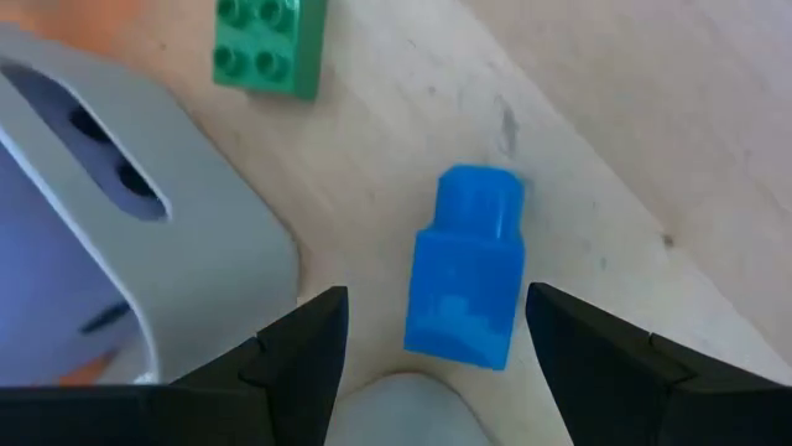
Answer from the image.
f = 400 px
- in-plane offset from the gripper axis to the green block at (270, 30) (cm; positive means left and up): (+5.3, +7.1)
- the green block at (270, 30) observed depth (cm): 13.1
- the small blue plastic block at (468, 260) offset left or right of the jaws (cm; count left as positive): -0.9
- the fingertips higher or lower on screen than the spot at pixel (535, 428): higher
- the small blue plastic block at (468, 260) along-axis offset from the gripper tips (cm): 0.7
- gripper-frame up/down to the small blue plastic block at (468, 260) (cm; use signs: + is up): +0.8
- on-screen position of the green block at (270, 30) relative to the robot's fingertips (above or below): above
